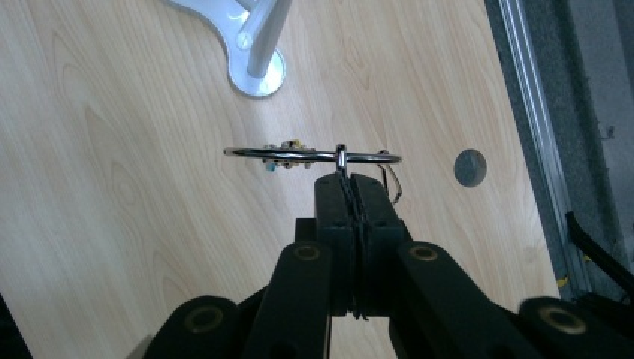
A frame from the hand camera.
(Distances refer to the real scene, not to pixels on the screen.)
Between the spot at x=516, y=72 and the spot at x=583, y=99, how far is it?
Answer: roughly 32.5 cm
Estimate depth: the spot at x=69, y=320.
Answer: roughly 31.0 cm
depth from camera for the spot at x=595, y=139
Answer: roughly 123.7 cm
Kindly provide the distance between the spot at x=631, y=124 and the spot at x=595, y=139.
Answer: roughly 18.4 cm
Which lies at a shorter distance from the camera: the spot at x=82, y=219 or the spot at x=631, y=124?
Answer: the spot at x=82, y=219
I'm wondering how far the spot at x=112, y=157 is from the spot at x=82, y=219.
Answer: roughly 6.5 cm
